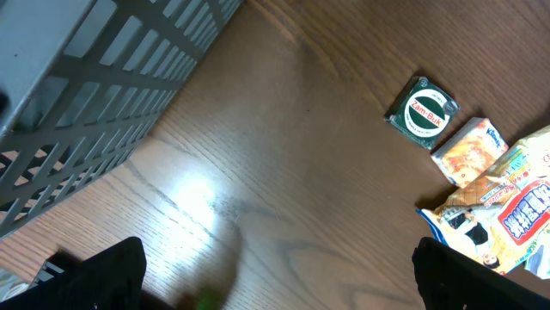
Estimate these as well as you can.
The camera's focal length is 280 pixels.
**How far in front of the tool tip does the small green tin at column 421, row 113 sit along the tool axis, ignoring sideways offset?
(A) 443 mm
(B) 243 mm**
B

**Would you say the small green tin is left or right of the gripper?
(A) right
(B) left**
A

